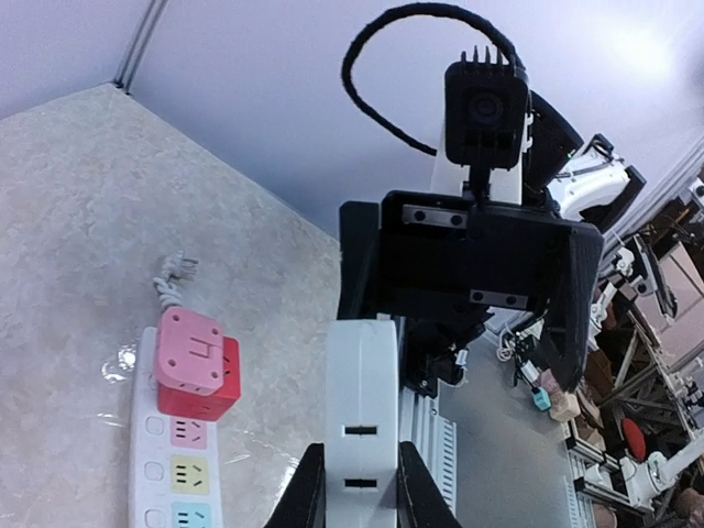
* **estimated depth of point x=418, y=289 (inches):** 8.0
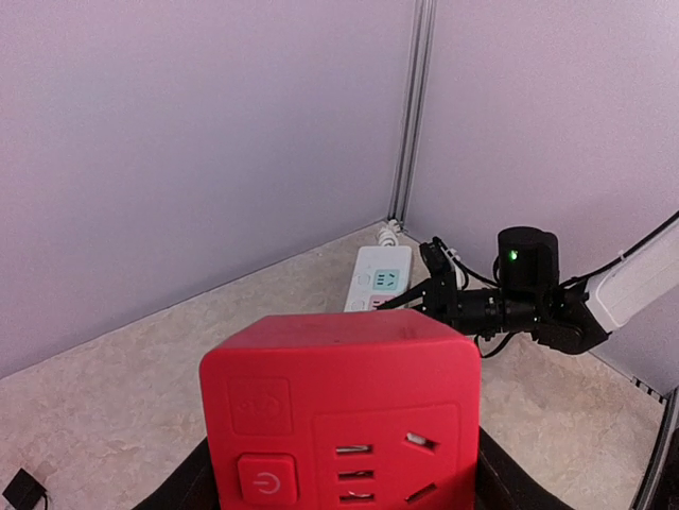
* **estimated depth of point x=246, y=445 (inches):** 2.7
